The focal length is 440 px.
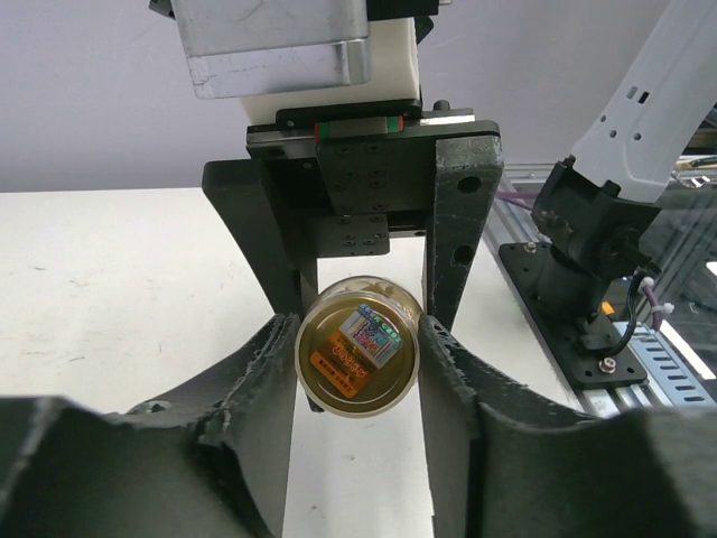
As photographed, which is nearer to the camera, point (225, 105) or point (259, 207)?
point (259, 207)

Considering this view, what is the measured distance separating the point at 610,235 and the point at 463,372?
1.008 feet

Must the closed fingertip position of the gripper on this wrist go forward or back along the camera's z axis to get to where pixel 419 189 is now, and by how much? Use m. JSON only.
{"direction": "forward", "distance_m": 0.021}

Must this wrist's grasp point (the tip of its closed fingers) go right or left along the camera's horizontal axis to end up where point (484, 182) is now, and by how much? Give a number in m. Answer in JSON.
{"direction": "right", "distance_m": 0.041}

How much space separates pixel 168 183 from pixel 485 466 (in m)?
0.66

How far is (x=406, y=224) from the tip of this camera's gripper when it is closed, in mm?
74

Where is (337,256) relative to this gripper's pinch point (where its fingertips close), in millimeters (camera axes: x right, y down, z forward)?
(-11, -27, 80)

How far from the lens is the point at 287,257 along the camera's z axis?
0.17 metres

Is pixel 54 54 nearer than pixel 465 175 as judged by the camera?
No

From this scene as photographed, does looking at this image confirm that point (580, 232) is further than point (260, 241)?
Yes

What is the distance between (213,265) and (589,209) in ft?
1.21

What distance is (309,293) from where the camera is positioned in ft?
0.65

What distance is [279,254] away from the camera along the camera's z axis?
0.17 meters

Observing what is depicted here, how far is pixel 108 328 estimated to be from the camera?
0.40m

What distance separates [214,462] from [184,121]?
0.61m

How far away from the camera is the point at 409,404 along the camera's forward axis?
13.98 inches

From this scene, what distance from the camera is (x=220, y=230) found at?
0.53 m

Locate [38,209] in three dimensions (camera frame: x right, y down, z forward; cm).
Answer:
(-40.2, -8.1, 54.5)

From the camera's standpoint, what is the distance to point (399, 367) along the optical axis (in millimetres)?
134

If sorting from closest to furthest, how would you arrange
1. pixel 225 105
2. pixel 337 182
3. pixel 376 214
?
pixel 337 182 → pixel 376 214 → pixel 225 105

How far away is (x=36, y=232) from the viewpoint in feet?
1.66

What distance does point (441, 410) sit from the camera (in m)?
0.10

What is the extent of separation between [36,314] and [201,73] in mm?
426

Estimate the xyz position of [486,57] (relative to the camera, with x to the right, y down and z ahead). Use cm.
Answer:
(17.0, -28.7, 58.1)

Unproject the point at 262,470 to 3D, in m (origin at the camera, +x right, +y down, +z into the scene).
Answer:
(-0.021, 0.042, 0.094)

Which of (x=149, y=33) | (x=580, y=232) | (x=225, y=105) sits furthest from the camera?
(x=225, y=105)

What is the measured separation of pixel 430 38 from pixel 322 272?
33.8 cm
